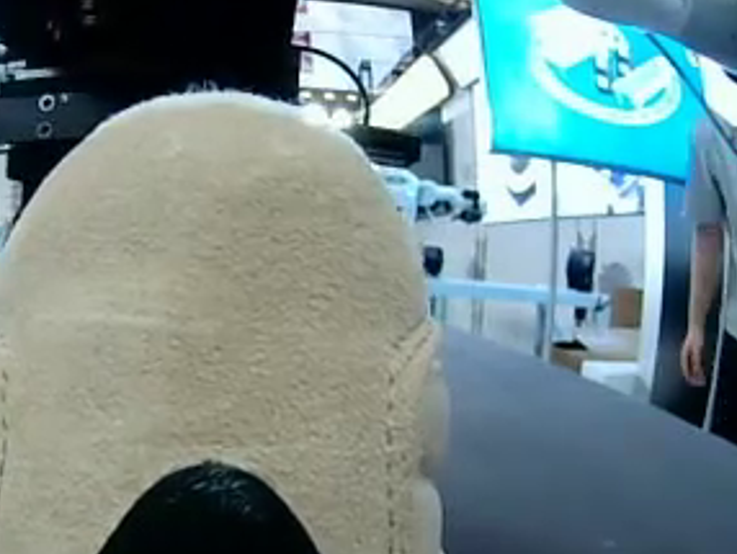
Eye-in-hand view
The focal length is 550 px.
Distance of the beige suede shoe @ (197,403) from the lens?
A: 3.8 in B: 2.2 in
=> B: 2.2 in
how far away is the spot at (184,349) from the camera in this shot
A: 2.3 in B: 4.0 in C: 6.9 in
=> A: 2.3 in
what is distance of the spot at (344,529) to the camera
A: 1.1 in B: 2.3 in C: 4.7 in
=> B: 2.3 in
Compare the depth of the spot at (560,529) and the spot at (27,534). Which is farther?
A: the spot at (560,529) B: the spot at (27,534)
=> A: the spot at (560,529)
What's the depth to the spot at (470,34)?
A: 101.2 in B: 378.5 in C: 195.7 in
=> C: 195.7 in
How far away from the viewer does the spot at (457,91) sit?
A: 360.8 in B: 129.4 in C: 216.1 in
=> C: 216.1 in
Checking: how far is the spot at (524,323) from my camera right now?
A: 164.4 in B: 81.6 in C: 20.1 in D: 40.5 in
=> A: 164.4 in
How far are the beige suede shoe @ (197,403) and the spot at (560,529) from each other?
A: 21.7 in B: 13.5 in C: 8.4 in
=> C: 8.4 in
